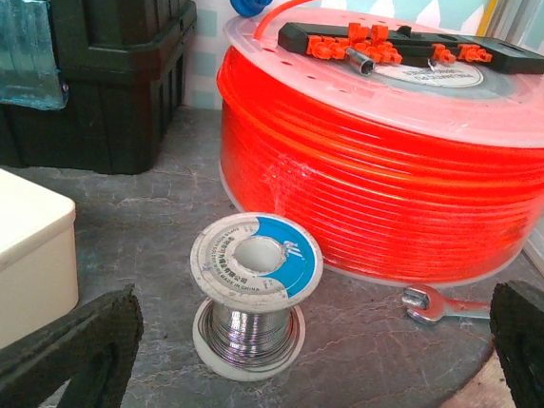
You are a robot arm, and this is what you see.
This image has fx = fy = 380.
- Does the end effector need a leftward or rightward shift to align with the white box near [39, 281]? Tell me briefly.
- Left, no doubt.
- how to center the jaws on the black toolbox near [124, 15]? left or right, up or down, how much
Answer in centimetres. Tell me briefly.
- Roughly 11.7cm left and 6.1cm up.
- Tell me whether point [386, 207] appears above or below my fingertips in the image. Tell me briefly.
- In the image, point [386, 207] is above the fingertips.
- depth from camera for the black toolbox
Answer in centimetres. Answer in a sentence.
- It's roughly 24.8cm from the lens.
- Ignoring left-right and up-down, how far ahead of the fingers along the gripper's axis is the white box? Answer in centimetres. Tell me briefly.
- About 6.8cm.
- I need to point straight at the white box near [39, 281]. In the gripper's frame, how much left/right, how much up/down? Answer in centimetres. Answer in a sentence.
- Move the gripper 12.3cm left and 4.9cm down.
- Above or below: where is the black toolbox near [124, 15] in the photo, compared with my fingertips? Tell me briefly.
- The black toolbox near [124, 15] appears above the fingertips in the photo.
